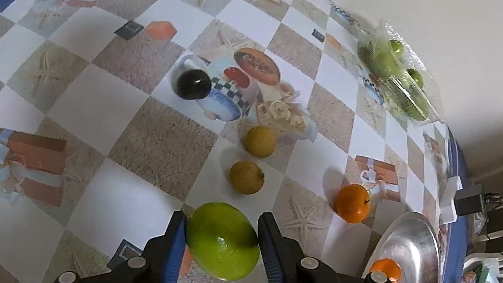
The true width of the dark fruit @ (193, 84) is 1.0in.
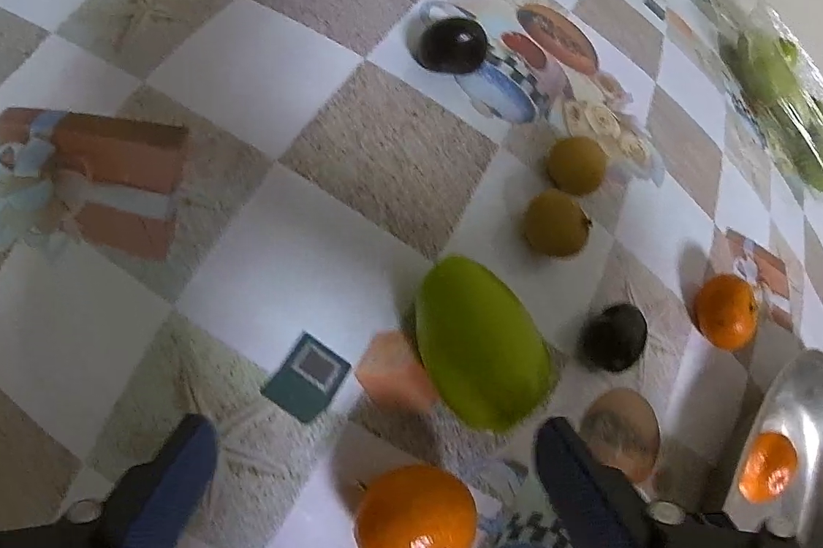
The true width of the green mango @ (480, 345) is 1.4in.
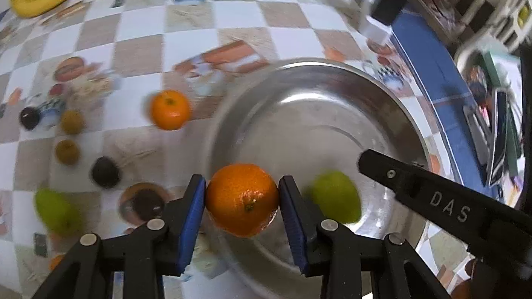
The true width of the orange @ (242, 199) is 1.4in.
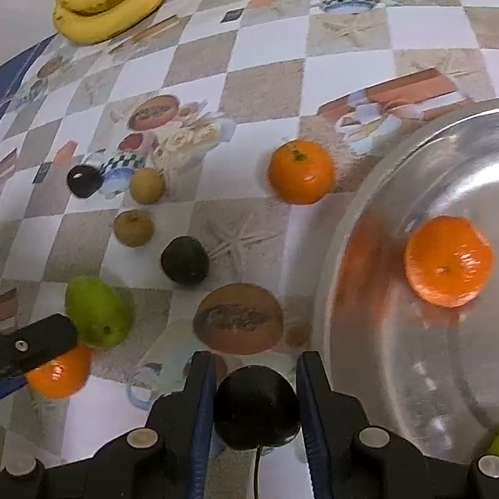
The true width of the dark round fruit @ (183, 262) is 1.1in.
